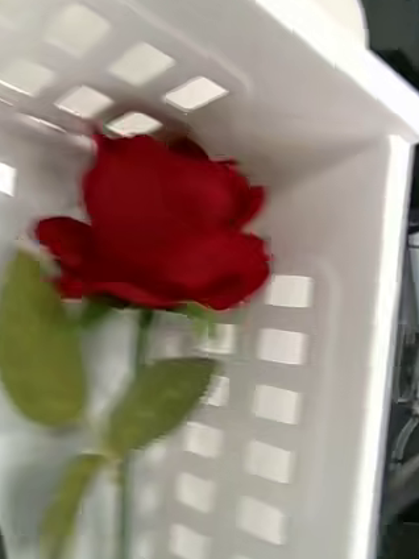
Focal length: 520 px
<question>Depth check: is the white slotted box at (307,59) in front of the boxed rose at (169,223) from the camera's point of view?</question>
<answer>Yes.</answer>
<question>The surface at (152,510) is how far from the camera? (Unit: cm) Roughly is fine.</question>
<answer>25 cm.</answer>
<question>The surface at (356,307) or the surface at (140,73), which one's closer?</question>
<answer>The surface at (140,73).</answer>
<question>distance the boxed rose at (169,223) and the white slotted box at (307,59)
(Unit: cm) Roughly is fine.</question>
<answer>7 cm.</answer>
